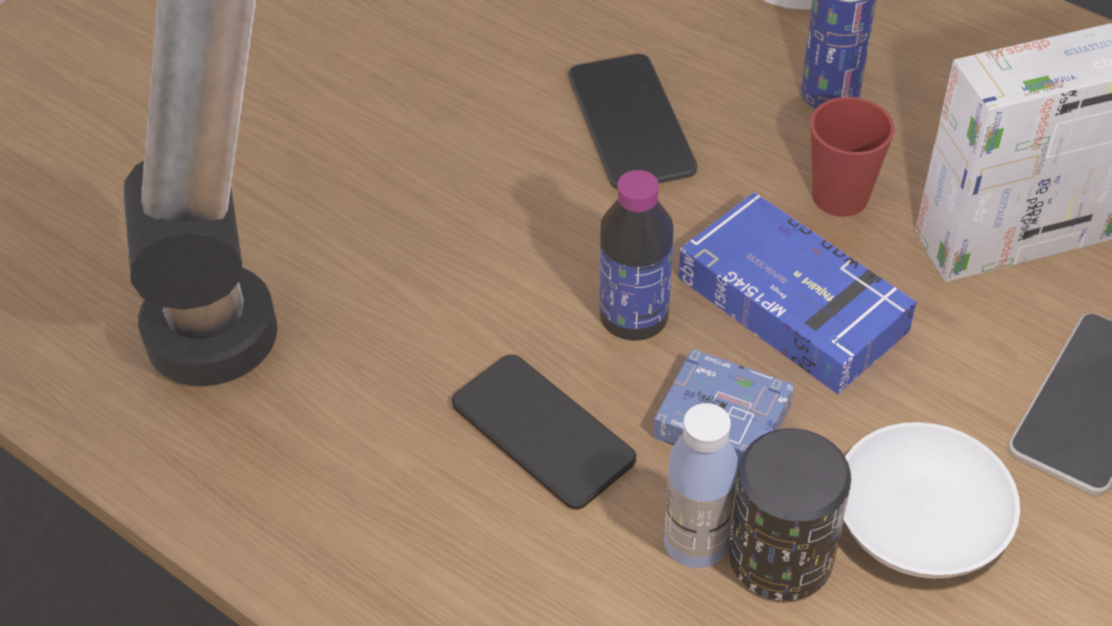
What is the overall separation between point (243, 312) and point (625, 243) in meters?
0.305

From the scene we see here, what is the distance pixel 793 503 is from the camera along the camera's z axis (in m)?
1.048

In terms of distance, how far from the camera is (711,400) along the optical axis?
1208 mm

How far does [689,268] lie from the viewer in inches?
51.10

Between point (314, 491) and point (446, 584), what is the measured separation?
128 millimetres

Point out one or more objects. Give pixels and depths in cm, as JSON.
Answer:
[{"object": "bowl", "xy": [929, 500], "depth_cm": 117.4}]

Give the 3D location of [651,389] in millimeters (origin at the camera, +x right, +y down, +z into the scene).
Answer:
(74, 59, 1247)

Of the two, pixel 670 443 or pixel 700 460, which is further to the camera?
pixel 670 443

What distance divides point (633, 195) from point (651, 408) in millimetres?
170

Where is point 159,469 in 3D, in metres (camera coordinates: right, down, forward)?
(-0.296, 0.117, 1.207)

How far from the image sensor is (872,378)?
1.251 metres

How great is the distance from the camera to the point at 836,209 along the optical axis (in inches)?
53.29

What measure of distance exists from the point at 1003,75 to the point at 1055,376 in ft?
0.770

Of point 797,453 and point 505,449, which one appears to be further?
point 505,449

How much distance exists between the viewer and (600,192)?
138.4cm

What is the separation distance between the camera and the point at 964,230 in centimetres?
126.7

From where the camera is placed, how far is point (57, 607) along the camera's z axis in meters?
2.178

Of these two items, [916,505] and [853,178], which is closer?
[916,505]
